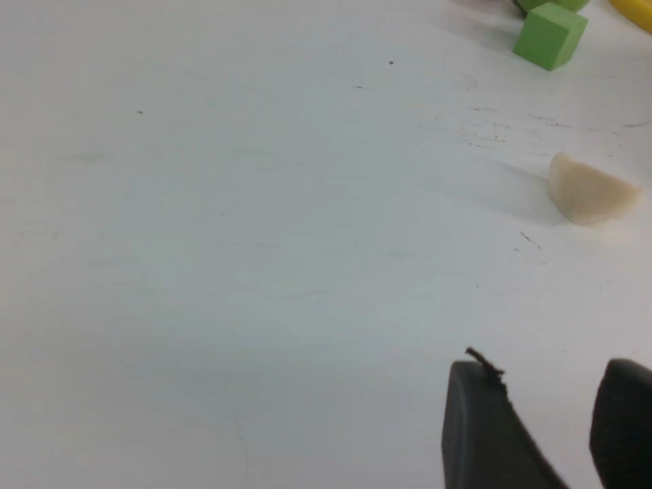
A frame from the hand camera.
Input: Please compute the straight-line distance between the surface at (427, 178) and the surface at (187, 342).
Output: 174 mm
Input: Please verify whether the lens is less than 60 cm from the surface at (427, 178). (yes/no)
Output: Yes
